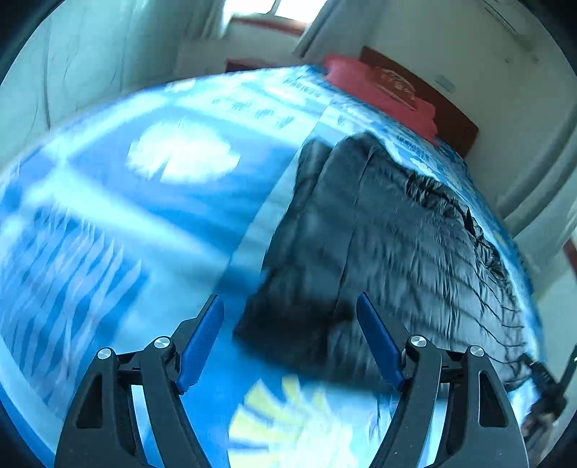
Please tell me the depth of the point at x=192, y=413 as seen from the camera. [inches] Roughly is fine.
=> 4 in.
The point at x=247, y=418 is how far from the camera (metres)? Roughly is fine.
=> 0.11 m.
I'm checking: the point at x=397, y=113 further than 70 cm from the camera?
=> Yes.
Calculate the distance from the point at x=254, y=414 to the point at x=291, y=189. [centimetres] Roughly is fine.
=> 23 cm.
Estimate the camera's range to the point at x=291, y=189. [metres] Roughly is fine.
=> 0.26 m.
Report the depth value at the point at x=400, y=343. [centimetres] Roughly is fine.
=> 7 cm.
